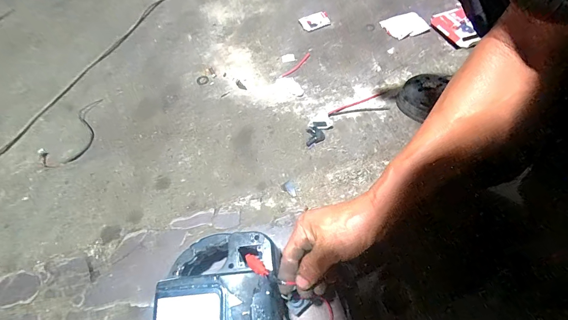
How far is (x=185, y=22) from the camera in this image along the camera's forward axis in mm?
827

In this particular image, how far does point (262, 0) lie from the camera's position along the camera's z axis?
2.756 feet

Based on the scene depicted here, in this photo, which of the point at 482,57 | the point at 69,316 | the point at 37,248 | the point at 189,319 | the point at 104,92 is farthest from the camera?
the point at 104,92

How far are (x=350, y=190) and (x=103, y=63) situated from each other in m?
0.72

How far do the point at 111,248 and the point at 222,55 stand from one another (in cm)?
51.0

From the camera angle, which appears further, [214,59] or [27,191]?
[214,59]

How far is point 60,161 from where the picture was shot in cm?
67.1

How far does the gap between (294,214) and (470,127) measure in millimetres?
297

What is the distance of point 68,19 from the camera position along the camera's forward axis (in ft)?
3.75

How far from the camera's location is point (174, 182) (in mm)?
570

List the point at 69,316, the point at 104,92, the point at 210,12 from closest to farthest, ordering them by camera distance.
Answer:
the point at 69,316
the point at 104,92
the point at 210,12

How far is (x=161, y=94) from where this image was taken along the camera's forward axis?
2.427ft

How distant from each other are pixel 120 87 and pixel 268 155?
456 mm

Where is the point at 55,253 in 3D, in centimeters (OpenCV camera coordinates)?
(-39.3, 16.0, 51.7)

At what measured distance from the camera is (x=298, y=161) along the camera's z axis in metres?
0.57

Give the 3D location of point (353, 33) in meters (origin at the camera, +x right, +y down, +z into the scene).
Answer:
(0.173, -0.316, 0.752)

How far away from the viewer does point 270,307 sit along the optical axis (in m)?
0.36

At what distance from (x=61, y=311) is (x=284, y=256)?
388 millimetres

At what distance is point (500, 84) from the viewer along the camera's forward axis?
0.27m

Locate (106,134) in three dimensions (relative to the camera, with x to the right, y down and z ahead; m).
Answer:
(-0.399, -0.058, 0.677)

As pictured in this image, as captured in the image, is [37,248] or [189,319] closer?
[189,319]

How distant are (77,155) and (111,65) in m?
0.27

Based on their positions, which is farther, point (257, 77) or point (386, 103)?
point (257, 77)
